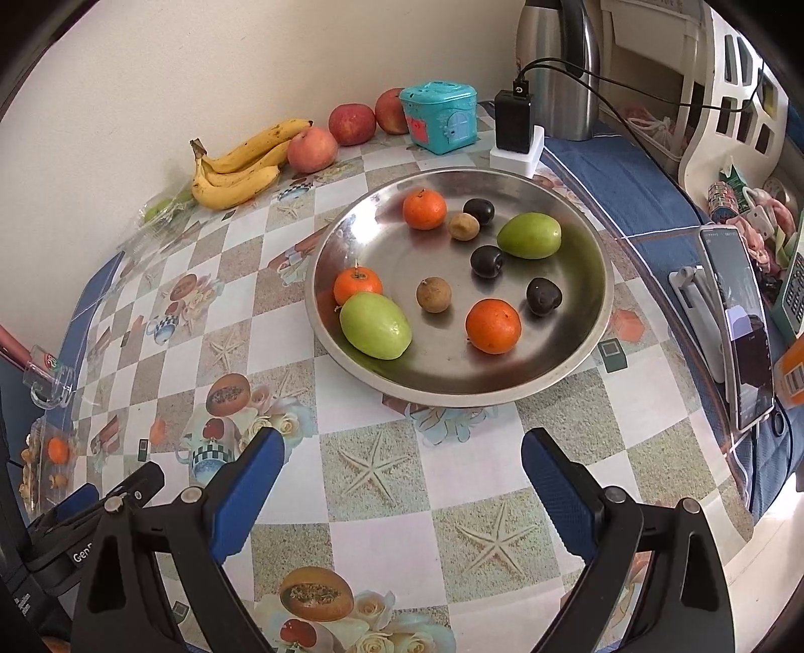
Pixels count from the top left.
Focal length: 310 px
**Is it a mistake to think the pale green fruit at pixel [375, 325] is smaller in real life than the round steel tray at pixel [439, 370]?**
No

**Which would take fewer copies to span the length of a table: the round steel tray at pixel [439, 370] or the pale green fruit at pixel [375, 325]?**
The round steel tray

